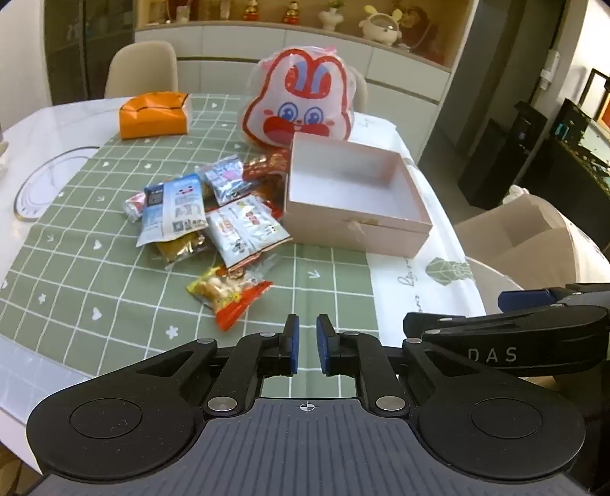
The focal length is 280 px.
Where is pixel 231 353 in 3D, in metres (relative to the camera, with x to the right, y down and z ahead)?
(-0.024, 0.032, 0.085)

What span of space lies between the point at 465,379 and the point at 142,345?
29.0 cm

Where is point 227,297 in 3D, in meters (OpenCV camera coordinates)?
(-0.081, 0.046, 0.288)

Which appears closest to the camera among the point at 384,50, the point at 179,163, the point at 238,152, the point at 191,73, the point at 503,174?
the point at 179,163

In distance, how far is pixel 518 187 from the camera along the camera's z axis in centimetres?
60.5

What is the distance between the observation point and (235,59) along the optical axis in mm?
1156

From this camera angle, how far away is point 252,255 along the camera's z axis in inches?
12.74

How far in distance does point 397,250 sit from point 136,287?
0.344 metres

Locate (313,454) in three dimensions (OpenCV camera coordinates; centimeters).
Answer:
(0.1, 3.9, 4.4)

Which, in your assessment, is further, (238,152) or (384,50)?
(384,50)

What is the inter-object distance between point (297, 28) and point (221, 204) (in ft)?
3.965

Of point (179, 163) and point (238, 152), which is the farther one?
point (238, 152)

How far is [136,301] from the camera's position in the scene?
27.8 cm

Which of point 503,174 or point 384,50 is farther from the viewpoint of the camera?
point 503,174

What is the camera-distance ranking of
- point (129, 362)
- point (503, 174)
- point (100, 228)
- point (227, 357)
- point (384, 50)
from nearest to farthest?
point (227, 357)
point (129, 362)
point (100, 228)
point (384, 50)
point (503, 174)

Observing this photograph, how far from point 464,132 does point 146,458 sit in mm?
3395

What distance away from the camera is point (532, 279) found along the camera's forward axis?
1.647 ft

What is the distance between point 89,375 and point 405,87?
1.557 m

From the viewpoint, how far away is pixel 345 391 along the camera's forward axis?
0.259 metres

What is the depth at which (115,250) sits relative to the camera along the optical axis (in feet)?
1.035

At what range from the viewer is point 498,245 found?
611mm

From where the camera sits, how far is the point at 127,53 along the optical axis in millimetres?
933

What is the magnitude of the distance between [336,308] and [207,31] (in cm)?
144.9
